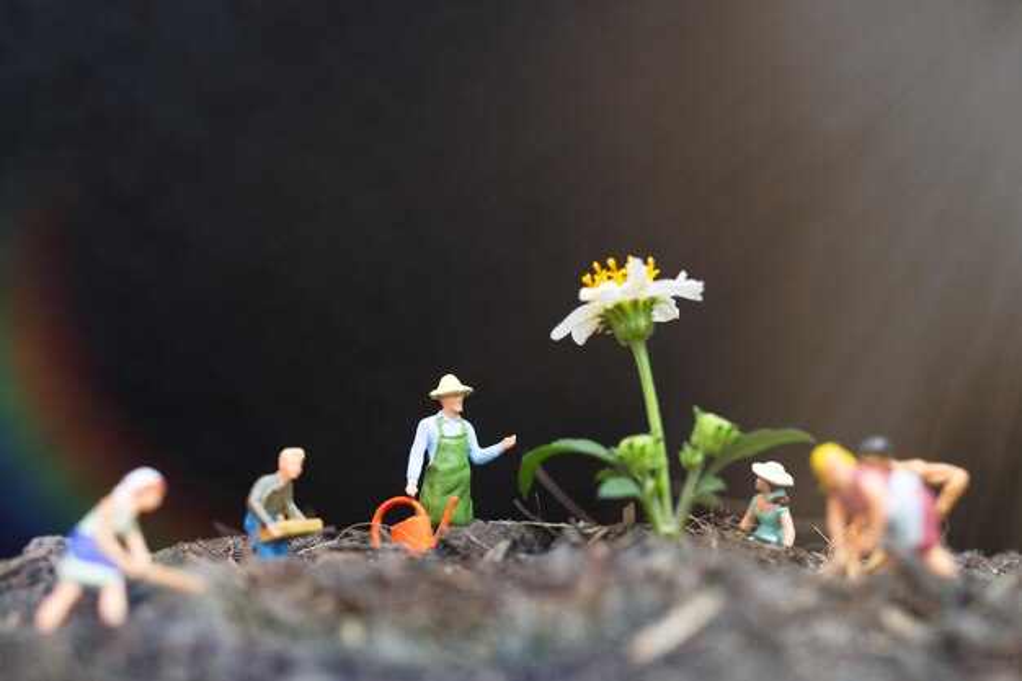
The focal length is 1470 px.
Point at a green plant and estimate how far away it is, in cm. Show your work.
Pixel: (648, 451)
Edge pixels: (609, 258), (684, 523)
Span in the image = √((684 - 609)² + (523 - 258)²) = 275 px
Physical span ≈ 2.9 cm
Distance = focal length × physical span / span in the image = 1470 × 2.9 / 275 = 15.5 cm
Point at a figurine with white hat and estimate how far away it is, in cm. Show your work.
Pixel: (448, 454)
Edge pixels: (436, 523), (454, 376)
Span in the image = √((454 - 436)² + (523 - 376)²) = 148 px
Physical span ≈ 2.0 cm
Distance = focal length × physical span / span in the image = 1470 × 2.0 / 148 = 19.9 cm
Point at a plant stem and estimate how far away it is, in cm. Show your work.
Pixel: (657, 435)
Edge pixels: (642, 342), (670, 533)
Span in the image = √((670 - 642)² + (533 - 342)²) = 193 px
Physical span ≈ 2.1 cm
Distance = focal length × physical span / span in the image = 1470 × 2.1 / 193 = 16.0 cm
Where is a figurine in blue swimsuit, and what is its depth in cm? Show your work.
Pixel: (771, 505)
Edge pixels: (769, 461), (771, 543)
Span in the image = √((771 - 769)² + (543 - 461)²) = 82 px
Physical span ≈ 1.0 cm
Distance = focal length × physical span / span in the image = 1470 × 1.0 / 82 = 17.9 cm
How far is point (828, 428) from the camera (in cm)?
22.5
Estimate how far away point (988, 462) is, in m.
0.217
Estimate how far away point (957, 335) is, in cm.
21.8
